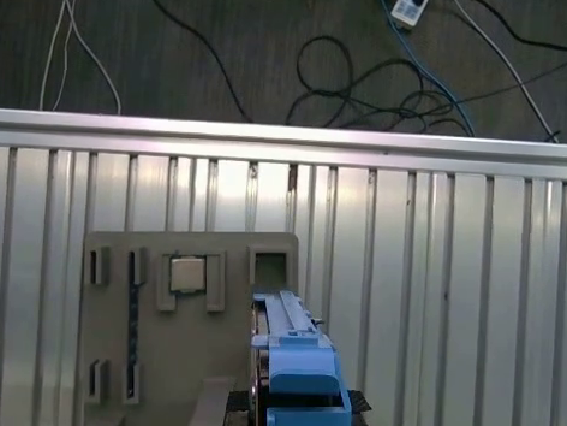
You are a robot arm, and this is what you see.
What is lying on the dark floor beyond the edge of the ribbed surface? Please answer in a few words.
Several loose cables
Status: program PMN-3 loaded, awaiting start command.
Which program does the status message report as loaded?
The status message reports that program PMN-3 is loaded.
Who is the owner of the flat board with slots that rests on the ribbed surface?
The owner of the board cannot be determined from the photo.
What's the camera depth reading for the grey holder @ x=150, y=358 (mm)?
~452mm
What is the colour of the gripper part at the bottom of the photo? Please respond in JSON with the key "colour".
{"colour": "blue"}
